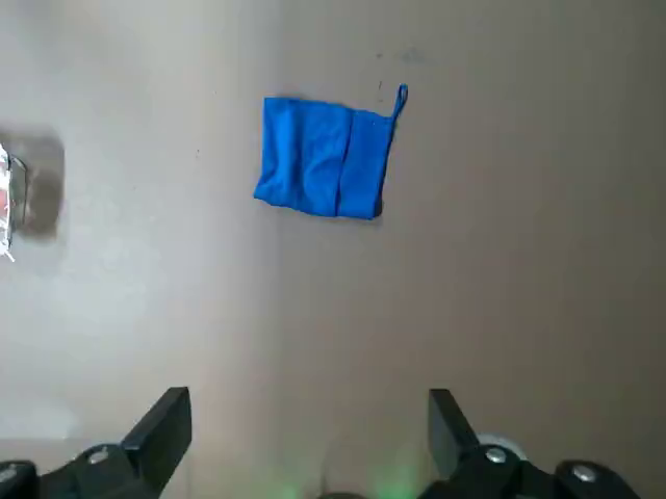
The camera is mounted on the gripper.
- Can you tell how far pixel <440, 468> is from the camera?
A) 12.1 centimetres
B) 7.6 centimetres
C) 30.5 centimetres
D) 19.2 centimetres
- A) 12.1 centimetres
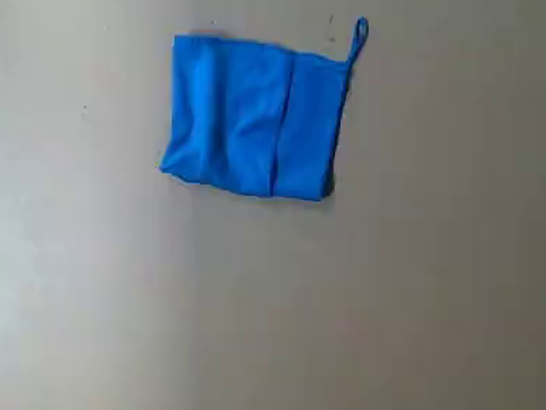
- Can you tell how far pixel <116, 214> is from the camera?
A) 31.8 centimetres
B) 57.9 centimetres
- B) 57.9 centimetres
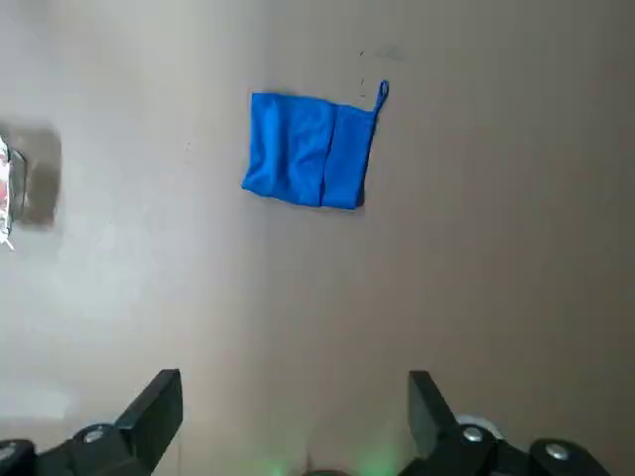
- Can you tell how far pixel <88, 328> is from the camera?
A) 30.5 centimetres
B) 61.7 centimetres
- B) 61.7 centimetres
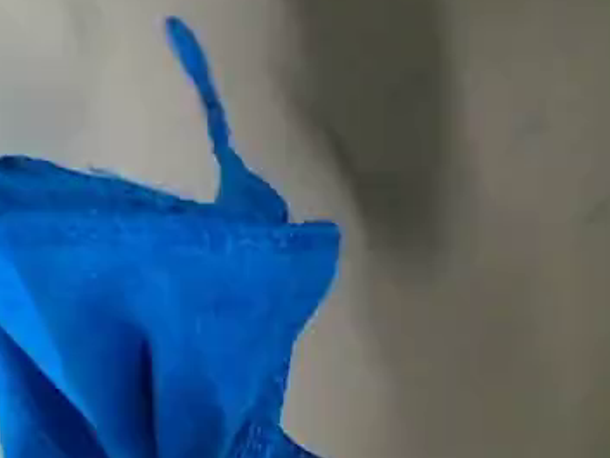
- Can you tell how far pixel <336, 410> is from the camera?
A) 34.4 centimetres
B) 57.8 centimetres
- A) 34.4 centimetres
